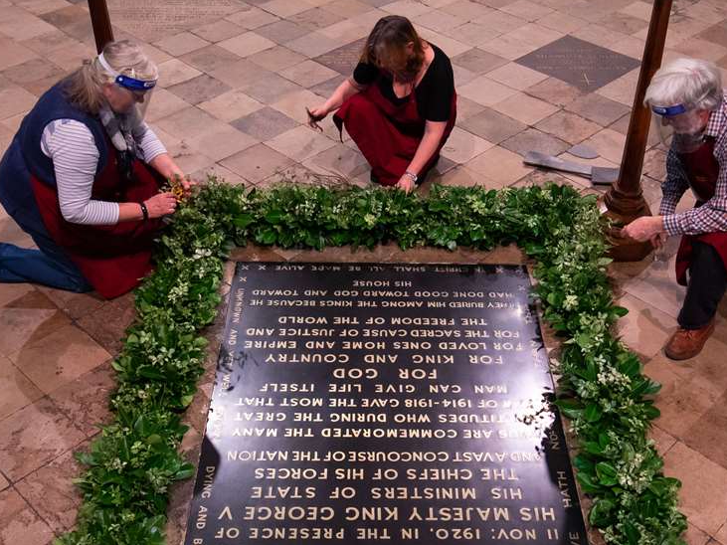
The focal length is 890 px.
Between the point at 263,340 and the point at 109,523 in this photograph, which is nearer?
the point at 109,523

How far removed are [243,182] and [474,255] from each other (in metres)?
1.69

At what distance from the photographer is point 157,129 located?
653 cm

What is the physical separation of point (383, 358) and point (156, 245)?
158cm

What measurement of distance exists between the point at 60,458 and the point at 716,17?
7.03 meters

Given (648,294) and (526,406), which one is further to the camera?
(648,294)

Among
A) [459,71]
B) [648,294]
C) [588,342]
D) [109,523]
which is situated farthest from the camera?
[459,71]

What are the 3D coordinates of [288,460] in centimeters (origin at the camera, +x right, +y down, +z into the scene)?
(-33, 84, 390)

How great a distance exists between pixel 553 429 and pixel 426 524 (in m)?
0.81

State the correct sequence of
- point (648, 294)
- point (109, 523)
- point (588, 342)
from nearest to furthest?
1. point (109, 523)
2. point (588, 342)
3. point (648, 294)

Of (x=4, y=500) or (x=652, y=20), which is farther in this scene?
(x=652, y=20)

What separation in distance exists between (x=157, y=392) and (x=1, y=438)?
79cm

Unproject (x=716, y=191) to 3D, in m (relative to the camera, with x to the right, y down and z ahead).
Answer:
(1.74, -0.39, 4.40)

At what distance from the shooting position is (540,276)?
4.86 metres

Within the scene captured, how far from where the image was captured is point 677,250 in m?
5.23

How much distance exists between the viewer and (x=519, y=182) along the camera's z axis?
5955 millimetres

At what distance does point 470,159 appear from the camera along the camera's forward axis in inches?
244

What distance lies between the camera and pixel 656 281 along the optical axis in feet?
17.1

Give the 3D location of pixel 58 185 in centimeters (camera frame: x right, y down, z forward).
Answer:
(-152, -43, 455)

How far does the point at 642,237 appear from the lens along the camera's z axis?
439 cm

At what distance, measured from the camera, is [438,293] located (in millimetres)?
4844

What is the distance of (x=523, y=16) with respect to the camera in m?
8.28

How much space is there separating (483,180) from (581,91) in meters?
1.61
